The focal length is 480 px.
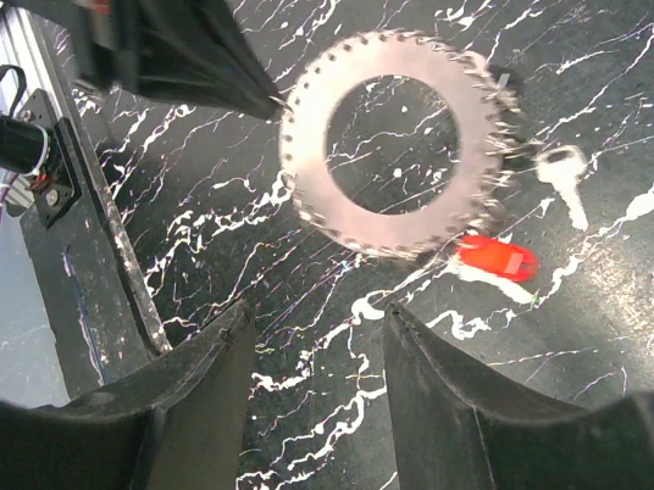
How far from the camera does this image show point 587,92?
11.53 inches

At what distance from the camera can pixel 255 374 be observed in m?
0.380

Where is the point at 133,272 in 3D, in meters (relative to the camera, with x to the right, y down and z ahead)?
(-0.196, 0.028, 0.481)

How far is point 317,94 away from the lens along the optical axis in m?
0.296

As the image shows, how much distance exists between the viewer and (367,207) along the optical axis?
355 millimetres

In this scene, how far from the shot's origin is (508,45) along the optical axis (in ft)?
1.059

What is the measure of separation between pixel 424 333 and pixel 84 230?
0.514 metres

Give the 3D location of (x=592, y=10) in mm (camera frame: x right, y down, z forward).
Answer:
(166, -147, 299)

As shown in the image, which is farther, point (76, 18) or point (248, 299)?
point (248, 299)

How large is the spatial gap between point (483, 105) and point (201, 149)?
0.271m

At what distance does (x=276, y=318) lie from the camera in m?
0.379

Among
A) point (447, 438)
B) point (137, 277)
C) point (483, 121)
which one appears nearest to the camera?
point (447, 438)

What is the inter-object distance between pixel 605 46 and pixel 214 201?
12.58 inches

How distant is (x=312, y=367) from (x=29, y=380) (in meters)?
0.379

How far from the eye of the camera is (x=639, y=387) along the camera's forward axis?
254 millimetres

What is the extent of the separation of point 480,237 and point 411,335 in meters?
0.214

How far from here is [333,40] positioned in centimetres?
39.9

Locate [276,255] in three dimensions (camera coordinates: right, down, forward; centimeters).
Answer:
(-4.1, 0.9, 39.0)

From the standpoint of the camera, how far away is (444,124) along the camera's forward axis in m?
0.336

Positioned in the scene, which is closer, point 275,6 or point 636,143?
point 636,143

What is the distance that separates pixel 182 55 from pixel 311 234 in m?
0.180

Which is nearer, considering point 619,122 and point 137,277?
point 619,122

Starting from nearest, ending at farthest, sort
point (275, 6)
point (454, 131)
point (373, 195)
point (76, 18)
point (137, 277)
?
1. point (76, 18)
2. point (454, 131)
3. point (373, 195)
4. point (275, 6)
5. point (137, 277)
